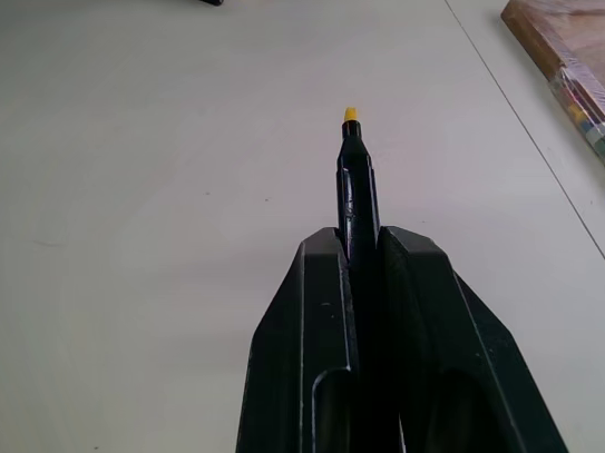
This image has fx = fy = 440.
| point x=310, y=273 z distance from camera | 2.9 inches. |
| point x=237, y=25 vs point x=194, y=205 farther | Point x=237, y=25. |
| viewer distance to point x=305, y=244 | 3.5 inches. |
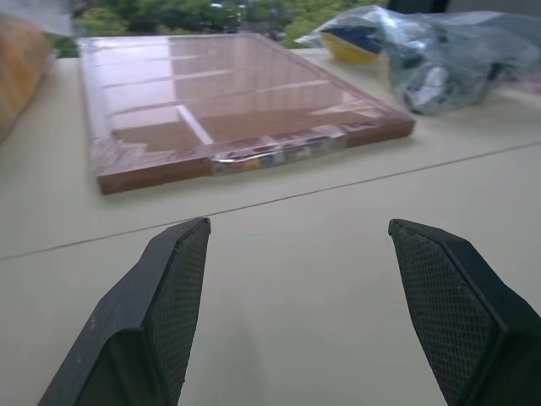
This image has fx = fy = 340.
| point x=224, y=187 z distance from camera | 9.6 inches. |
| point x=185, y=184 vs point x=64, y=251 farther | Point x=185, y=184. |
| viewer distance to point x=226, y=133 | 11.3 inches. |
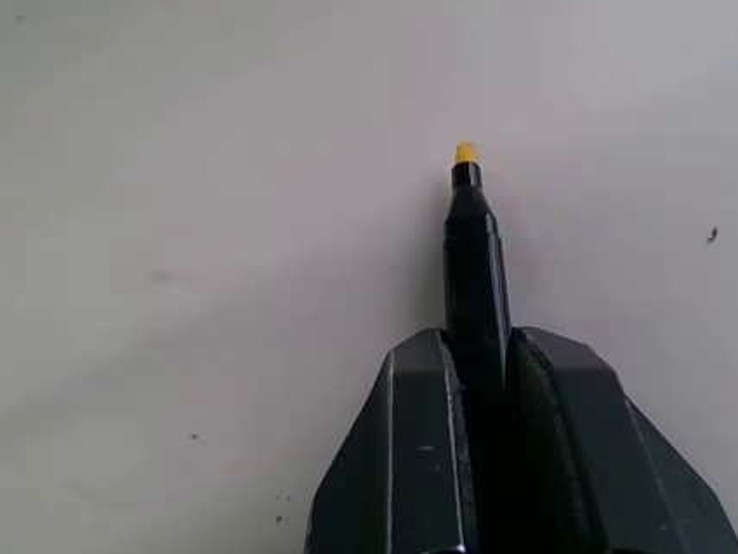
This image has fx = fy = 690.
| point x=697, y=259 z distance from camera | 4.5 inches. |
| point x=384, y=396 vs point x=593, y=259 farther | Point x=593, y=259. |
| viewer distance to point x=678, y=459 | 2.5 inches. |
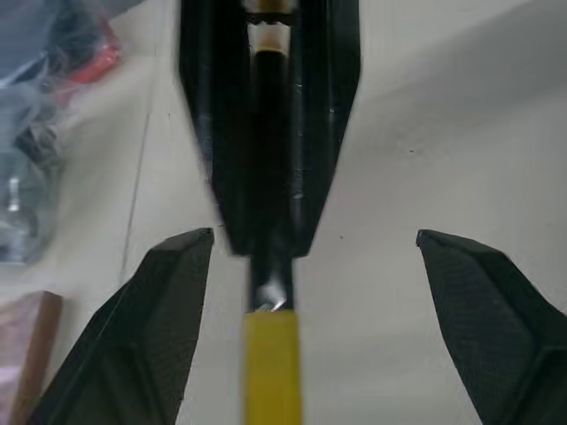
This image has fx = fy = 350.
| point x=117, y=299 z distance from camera | 2.6 inches. |
| viewer distance to point x=314, y=15 | 3.1 inches. |
